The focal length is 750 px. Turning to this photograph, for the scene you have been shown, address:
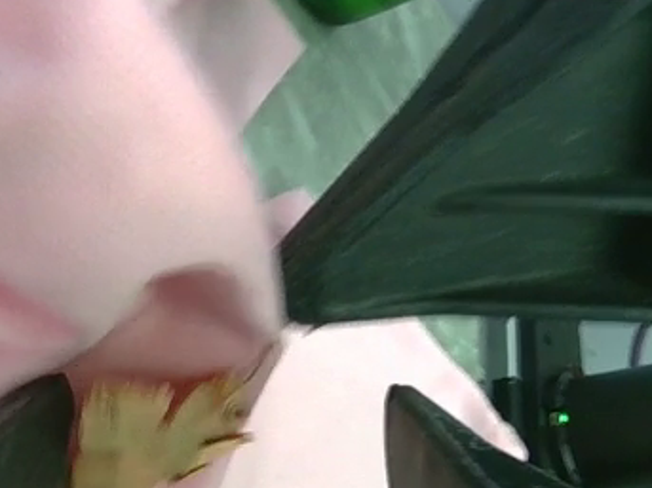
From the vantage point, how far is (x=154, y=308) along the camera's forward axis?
0.441ft

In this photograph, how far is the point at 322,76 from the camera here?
329 millimetres

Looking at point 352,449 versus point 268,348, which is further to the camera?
point 352,449

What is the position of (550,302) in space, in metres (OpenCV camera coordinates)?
(0.045, 0.012, 0.153)

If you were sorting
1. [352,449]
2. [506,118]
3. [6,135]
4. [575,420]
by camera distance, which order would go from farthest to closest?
[575,420] → [352,449] → [506,118] → [6,135]

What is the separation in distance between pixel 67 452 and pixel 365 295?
0.07m

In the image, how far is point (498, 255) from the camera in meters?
0.15

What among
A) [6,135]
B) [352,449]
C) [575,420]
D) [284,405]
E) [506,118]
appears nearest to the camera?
[6,135]

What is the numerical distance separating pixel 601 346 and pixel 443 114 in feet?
1.29

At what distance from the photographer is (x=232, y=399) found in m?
0.15

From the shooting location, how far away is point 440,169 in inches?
5.35

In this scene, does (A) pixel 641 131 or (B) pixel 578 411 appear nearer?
(A) pixel 641 131

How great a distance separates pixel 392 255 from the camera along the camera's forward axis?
14.1 centimetres

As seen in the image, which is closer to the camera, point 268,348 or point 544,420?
point 268,348

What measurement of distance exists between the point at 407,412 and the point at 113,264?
5.9 centimetres

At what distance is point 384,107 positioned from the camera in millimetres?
370

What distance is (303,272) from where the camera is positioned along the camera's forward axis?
138 millimetres

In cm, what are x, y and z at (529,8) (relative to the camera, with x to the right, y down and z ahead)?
(3.5, -4.1, 13.8)

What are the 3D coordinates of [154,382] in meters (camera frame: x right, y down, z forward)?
(-0.034, 0.028, 0.145)

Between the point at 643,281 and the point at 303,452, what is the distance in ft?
0.41

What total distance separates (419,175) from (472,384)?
22.4 cm

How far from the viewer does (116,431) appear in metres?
0.14

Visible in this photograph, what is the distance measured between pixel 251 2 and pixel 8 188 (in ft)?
0.67
